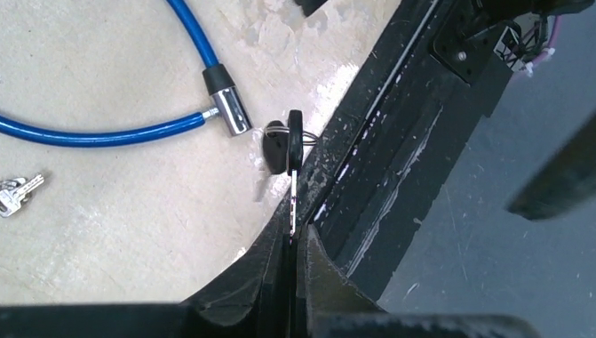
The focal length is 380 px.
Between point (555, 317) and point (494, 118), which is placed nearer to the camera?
point (494, 118)

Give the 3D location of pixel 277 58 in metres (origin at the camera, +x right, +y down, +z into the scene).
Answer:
(-0.019, -0.102, 0.354)

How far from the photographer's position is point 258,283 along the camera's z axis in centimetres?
8.5

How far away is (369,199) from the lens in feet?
1.286

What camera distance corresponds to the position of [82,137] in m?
0.300

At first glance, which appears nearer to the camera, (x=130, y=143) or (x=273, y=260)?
(x=273, y=260)

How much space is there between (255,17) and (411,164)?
21.4 centimetres

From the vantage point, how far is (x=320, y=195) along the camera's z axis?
0.380 meters

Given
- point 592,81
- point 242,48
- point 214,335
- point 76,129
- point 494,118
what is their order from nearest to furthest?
1. point 214,335
2. point 76,129
3. point 242,48
4. point 494,118
5. point 592,81

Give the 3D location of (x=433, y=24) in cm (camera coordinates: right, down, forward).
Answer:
(14.4, -15.4, 40.1)

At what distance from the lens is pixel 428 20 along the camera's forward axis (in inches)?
15.77

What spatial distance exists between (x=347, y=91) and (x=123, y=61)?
0.665 feet

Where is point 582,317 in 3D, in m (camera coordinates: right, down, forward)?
(0.399, 0.209, 0.519)

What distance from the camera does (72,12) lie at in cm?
29.9

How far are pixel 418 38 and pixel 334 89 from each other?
11.2 centimetres

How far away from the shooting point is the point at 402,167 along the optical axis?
400mm

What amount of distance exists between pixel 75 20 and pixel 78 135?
90 mm

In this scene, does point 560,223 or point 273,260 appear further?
point 560,223

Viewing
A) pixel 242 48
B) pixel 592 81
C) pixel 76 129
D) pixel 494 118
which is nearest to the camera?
pixel 76 129

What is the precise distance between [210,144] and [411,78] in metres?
0.218

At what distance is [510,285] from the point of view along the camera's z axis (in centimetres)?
46.7

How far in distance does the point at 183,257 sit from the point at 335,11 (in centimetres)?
27.0

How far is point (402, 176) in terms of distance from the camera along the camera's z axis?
1.314 ft
